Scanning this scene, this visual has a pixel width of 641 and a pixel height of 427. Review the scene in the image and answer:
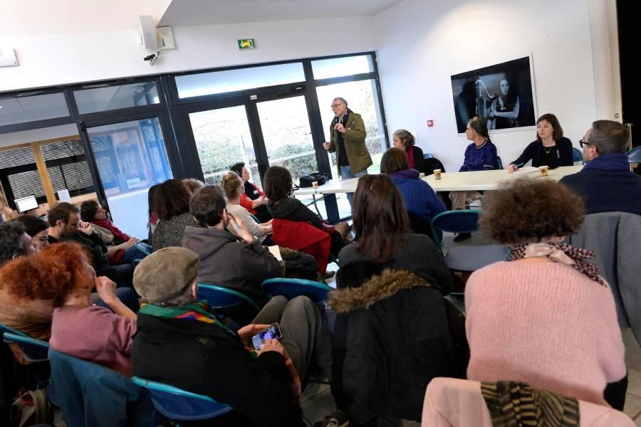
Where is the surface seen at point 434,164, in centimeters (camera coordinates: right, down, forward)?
(152, -65, 536)

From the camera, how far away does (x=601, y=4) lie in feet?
13.6

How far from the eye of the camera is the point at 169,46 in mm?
4953

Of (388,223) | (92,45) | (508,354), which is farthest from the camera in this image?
(92,45)

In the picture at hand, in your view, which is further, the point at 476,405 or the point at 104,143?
the point at 104,143

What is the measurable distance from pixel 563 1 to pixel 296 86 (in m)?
3.51

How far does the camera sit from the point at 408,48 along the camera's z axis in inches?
246

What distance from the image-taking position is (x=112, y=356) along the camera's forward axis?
5.10 ft

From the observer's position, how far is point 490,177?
132 inches

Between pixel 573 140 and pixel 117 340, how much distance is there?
16.8 feet

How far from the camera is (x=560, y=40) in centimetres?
458

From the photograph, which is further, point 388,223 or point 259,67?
point 259,67

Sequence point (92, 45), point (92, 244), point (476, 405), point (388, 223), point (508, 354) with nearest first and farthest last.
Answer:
1. point (476, 405)
2. point (508, 354)
3. point (388, 223)
4. point (92, 244)
5. point (92, 45)

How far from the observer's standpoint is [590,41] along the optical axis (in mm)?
4305

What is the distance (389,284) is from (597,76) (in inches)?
174

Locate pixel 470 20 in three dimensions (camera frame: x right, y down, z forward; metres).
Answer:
(2.00, -2.58, 5.35)

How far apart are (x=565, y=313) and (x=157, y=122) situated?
527 cm

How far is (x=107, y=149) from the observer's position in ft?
16.3

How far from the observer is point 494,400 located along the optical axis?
76 centimetres

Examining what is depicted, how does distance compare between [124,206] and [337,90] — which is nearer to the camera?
[124,206]

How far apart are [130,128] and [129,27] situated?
1.19 m

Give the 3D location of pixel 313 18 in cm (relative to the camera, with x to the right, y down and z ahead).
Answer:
(-10, -293, 600)

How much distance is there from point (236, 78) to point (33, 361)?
15.0ft
